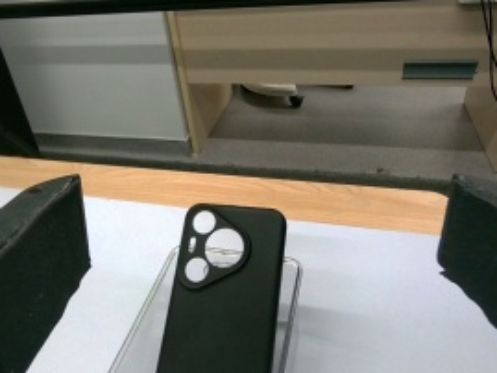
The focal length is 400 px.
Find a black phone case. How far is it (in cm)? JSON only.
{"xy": [218, 331], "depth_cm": 26.8}
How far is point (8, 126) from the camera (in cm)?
160.3
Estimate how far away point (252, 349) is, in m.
0.260
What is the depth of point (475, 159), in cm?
152.6
